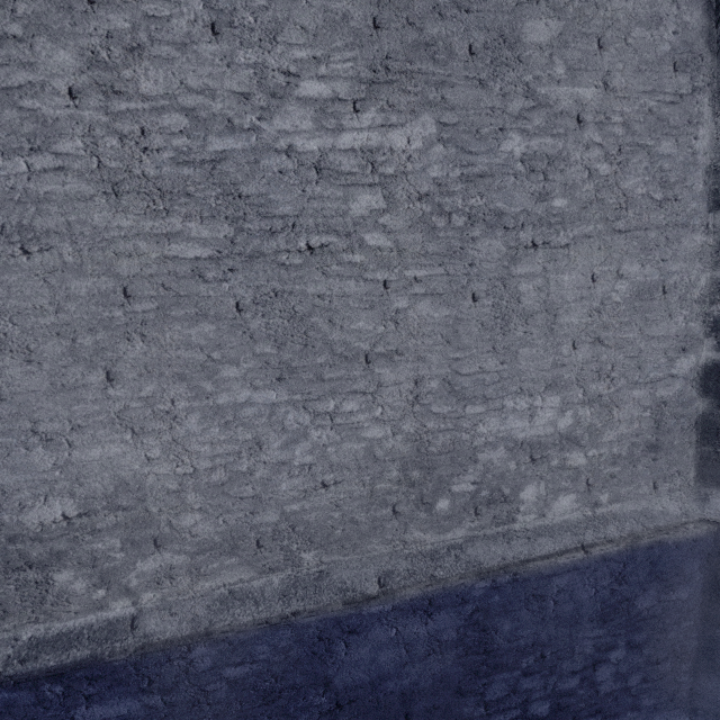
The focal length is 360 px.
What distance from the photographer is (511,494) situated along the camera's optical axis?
2805 millimetres

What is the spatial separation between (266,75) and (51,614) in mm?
3643

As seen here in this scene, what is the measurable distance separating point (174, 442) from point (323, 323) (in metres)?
1.23

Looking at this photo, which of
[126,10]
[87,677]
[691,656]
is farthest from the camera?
[691,656]

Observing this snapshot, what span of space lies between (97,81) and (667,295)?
4164mm

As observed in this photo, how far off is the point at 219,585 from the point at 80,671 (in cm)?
87

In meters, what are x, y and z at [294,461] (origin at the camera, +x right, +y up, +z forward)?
(-0.45, -0.70, 2.48)

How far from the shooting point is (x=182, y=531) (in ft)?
7.85

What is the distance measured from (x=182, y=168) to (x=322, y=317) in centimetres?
122

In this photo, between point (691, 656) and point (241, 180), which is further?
point (691, 656)

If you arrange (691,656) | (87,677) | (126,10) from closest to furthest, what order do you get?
(126,10)
(87,677)
(691,656)

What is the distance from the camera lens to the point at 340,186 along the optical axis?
234 centimetres

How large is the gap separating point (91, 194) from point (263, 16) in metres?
1.47

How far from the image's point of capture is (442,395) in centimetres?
262

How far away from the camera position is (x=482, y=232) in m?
2.54

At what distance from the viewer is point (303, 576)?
2.54 m

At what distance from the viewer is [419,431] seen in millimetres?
2613

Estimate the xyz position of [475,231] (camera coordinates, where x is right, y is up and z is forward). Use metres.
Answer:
(0.81, 0.91, 2.53)

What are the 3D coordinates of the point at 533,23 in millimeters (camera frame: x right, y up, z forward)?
(1182, 2290, 2447)

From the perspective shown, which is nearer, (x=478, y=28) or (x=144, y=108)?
(x=144, y=108)

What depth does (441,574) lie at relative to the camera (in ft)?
8.60

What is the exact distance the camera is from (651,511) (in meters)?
3.02

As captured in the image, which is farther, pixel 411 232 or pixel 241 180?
pixel 411 232
